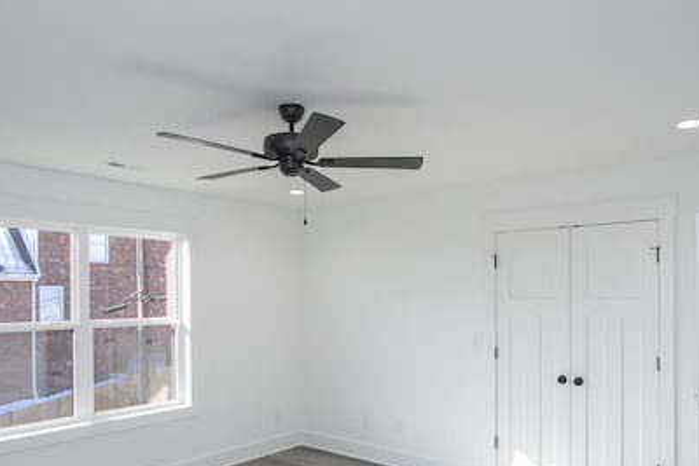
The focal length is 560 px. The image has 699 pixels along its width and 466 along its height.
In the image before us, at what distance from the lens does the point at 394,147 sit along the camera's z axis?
138 inches

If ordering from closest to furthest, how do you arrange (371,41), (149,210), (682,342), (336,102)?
(371,41) < (336,102) < (682,342) < (149,210)

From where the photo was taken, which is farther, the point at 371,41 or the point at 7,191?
the point at 7,191

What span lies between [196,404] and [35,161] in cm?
235

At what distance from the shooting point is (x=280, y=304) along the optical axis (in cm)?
575

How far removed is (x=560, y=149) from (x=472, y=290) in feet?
5.00

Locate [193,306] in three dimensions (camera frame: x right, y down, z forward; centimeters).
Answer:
(-138, 66, 494)

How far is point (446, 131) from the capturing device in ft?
10.5

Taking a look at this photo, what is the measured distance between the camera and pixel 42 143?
347 cm

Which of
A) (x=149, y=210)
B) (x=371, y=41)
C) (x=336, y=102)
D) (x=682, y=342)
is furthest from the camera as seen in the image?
(x=149, y=210)

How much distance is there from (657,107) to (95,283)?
4.05m

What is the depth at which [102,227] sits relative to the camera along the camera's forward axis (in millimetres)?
4451

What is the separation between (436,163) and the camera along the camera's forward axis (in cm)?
395

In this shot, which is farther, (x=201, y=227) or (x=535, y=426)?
(x=201, y=227)

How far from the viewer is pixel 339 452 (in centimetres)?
543

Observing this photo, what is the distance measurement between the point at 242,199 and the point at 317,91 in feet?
9.69

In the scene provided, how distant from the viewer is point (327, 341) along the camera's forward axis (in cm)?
571

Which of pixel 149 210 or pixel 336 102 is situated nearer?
pixel 336 102

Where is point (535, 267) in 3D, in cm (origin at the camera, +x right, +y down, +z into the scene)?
(145, 28, 434)

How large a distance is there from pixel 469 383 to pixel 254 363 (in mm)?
2102

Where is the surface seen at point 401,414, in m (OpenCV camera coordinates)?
(0.48, 1.69, 5.04)

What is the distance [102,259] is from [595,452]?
4069 millimetres

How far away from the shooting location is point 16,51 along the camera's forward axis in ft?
7.18
